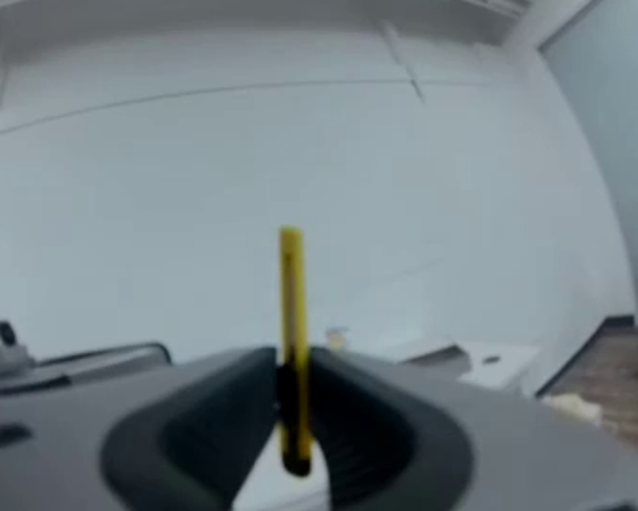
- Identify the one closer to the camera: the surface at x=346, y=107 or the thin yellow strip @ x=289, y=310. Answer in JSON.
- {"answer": "thin yellow strip @ x=289, y=310"}
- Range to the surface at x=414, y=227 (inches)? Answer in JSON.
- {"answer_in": 54.7}
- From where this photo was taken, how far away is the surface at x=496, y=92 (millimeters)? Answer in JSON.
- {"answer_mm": 1804}
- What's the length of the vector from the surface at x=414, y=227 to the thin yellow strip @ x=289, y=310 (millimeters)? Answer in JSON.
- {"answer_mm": 1369}
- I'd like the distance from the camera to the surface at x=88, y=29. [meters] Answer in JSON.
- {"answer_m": 1.027}
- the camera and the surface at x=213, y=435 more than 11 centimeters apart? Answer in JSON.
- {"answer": false}
